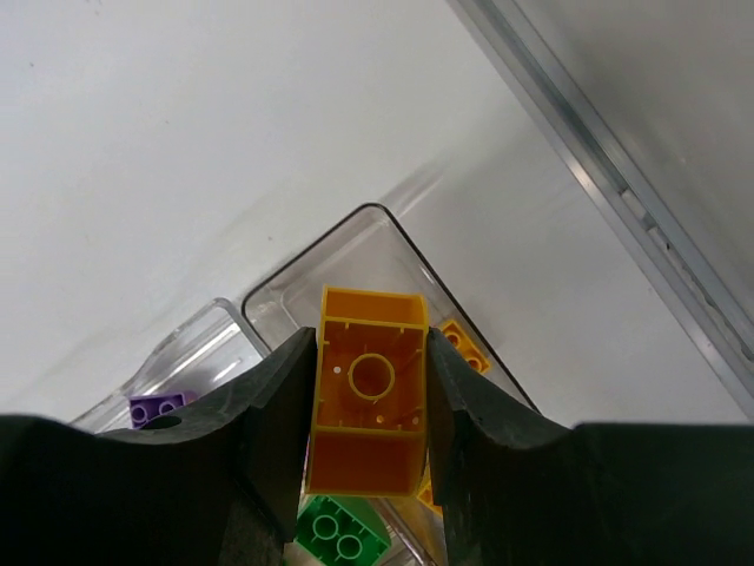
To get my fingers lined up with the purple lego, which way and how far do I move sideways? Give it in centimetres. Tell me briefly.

Maybe 12.1 cm left.

